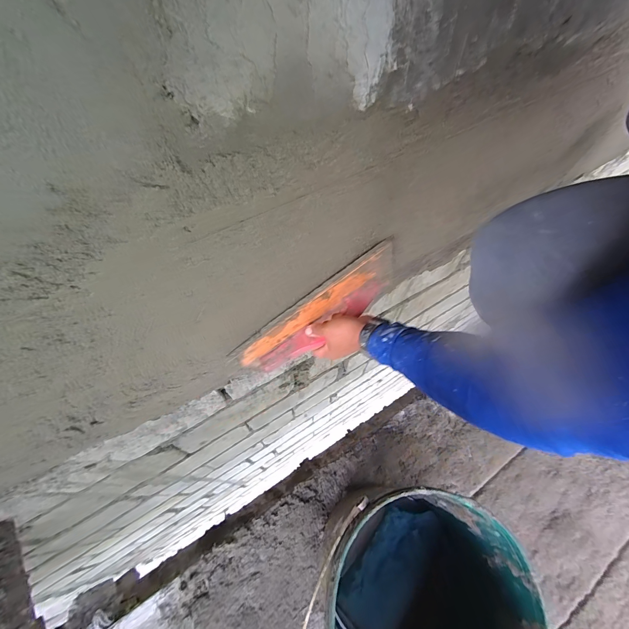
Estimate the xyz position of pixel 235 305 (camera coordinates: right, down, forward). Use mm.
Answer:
(-113, -12, 433)

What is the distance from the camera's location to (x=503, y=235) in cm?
33.7

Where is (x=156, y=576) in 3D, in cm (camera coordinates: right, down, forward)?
(-25.1, 41.8, 48.3)

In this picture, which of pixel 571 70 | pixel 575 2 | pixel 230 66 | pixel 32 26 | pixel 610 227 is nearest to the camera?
pixel 32 26

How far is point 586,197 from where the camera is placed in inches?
12.08

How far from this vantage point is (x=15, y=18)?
0.15 m

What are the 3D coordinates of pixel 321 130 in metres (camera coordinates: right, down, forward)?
(0.007, -0.182, 0.300)

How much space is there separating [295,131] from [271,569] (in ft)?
1.73

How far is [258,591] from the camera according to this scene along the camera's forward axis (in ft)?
1.29

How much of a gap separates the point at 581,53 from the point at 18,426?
937 mm

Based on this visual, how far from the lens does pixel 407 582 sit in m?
0.35

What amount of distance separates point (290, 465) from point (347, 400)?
43.67 inches

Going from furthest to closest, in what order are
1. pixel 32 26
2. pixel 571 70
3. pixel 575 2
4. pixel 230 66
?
pixel 571 70 → pixel 575 2 → pixel 230 66 → pixel 32 26

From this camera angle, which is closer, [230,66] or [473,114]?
[230,66]

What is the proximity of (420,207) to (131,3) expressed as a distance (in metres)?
0.45

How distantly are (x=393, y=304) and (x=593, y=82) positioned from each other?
65.0 centimetres

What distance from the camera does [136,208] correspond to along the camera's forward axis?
0.843ft

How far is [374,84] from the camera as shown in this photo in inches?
11.69

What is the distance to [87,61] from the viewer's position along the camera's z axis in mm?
179

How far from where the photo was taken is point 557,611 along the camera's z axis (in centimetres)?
38.8

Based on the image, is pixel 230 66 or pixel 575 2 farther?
pixel 575 2

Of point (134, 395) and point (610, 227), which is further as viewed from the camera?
point (134, 395)

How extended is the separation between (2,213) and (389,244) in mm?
452
